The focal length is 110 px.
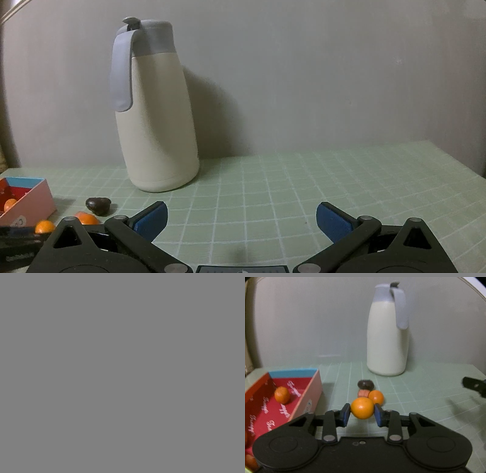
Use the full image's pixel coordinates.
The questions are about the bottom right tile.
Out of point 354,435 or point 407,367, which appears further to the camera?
point 407,367

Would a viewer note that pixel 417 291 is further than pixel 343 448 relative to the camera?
Yes

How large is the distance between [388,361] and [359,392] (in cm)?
13.1

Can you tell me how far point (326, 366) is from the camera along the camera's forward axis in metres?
0.402

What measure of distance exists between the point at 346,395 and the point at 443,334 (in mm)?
515

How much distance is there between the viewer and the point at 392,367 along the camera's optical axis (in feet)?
1.019

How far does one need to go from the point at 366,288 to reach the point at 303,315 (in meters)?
0.273

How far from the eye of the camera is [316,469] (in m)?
0.035

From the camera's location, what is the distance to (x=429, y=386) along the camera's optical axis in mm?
276

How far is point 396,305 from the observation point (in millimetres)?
197

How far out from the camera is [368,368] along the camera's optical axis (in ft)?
1.162

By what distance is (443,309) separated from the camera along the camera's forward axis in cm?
34.7

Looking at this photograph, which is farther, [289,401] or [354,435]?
[289,401]

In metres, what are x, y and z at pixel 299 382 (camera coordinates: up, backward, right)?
(-0.008, -0.246, -0.159)

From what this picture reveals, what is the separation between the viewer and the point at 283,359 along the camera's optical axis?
0.443 meters

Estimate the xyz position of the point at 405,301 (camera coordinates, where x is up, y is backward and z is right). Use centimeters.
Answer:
(17.3, -19.4, 9.3)

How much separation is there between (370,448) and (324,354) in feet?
1.476
